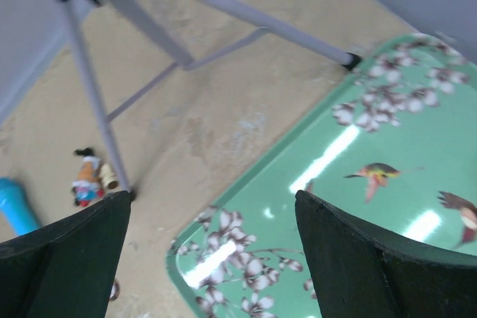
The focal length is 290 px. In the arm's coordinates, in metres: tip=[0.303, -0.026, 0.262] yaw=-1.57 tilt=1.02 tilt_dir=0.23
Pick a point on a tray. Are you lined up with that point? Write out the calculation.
Tray: pixel (384, 150)
Where the gripper would land if lowered vertically: (277, 211)
Error right in the image ~ 0.130 m
Error up in the image ~ 0.072 m
Image right, in the arm's axes = (cos(yaw), sin(yaw)) = (cos(-1.57), sin(-1.57)) = (0.001, -1.000)
Image up, in the arm's axes = (-sin(yaw), cos(yaw)) = (1.000, 0.001)
Move = error right * image right + error up * image up = 0.130 * (0.001, -1.000) + 0.072 * (1.000, 0.001) = (0.072, -0.130) m
Target = tip + move = (0.303, -0.026) + (0.072, -0.130) = (0.375, -0.156) m
Length of the move = sqrt(0.072**2 + (-0.130)**2) = 0.149 m
Lined up (within 0.02 m)? 0.149 >= 0.02, so no
